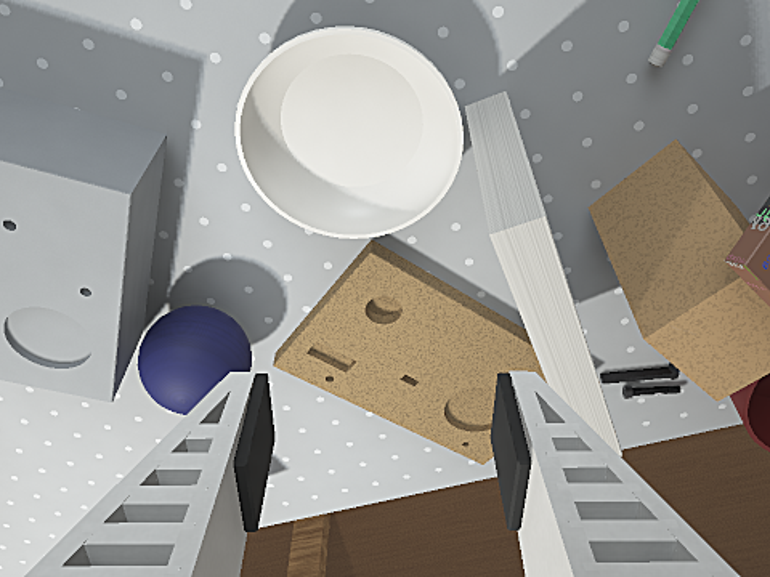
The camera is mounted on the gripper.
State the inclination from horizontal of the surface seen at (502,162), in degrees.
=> around 90°
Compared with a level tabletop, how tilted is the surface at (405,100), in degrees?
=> around 0°
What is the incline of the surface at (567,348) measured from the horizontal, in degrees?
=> around 0°
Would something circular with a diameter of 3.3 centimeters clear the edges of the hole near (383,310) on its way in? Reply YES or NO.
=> NO
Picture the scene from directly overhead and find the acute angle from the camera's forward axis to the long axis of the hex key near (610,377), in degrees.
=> around 80°
